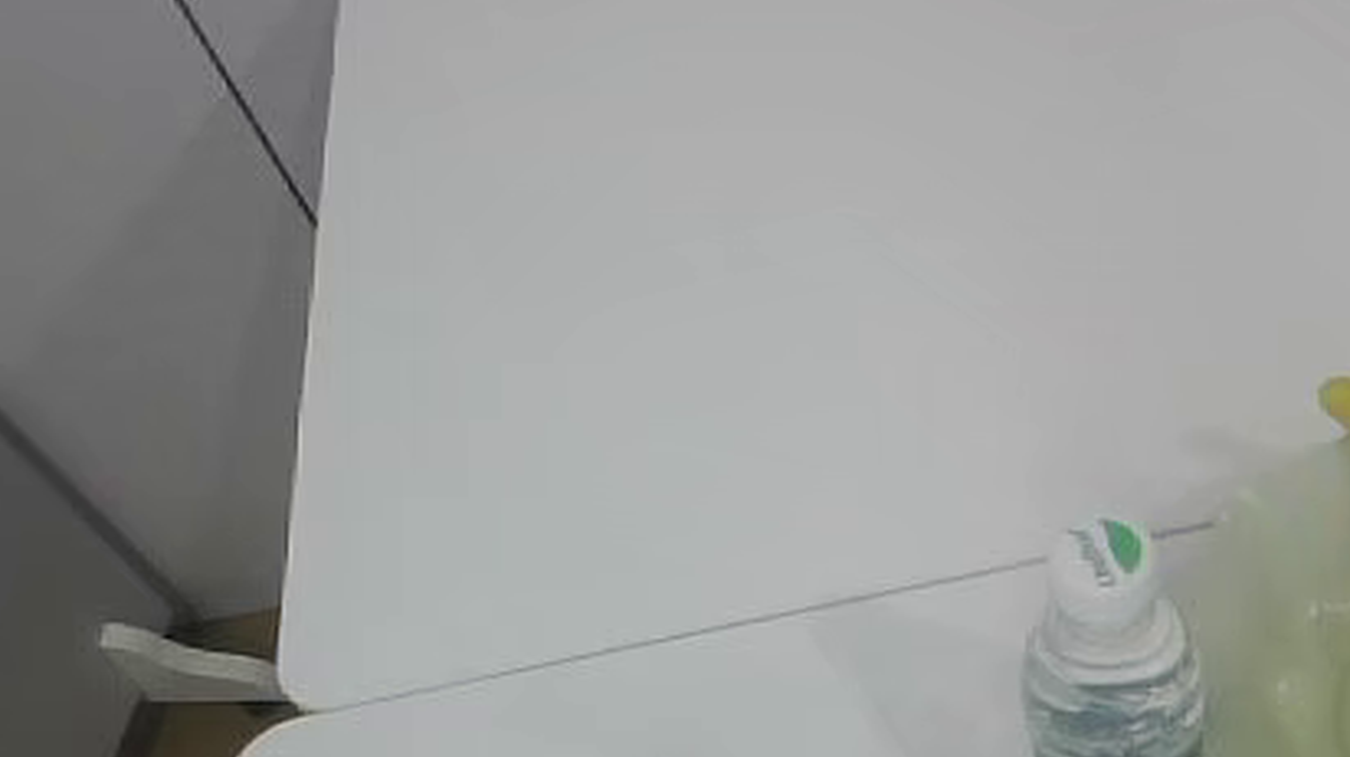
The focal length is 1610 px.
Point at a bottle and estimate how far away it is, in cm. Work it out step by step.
Position in the image: (1112, 689)
Opposite edges: (1024, 693), (1199, 665)
Span in pixels = sqrt((1199 - 1024)^2 + (693 - 665)^2) = 177 px
True span ≈ 5.7 cm
Depth = focal length * true span / span in pixels = 1610 * 5.7 / 177 = 51.8 cm
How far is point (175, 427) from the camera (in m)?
1.437
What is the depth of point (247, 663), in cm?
151.6
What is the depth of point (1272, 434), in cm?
71.3
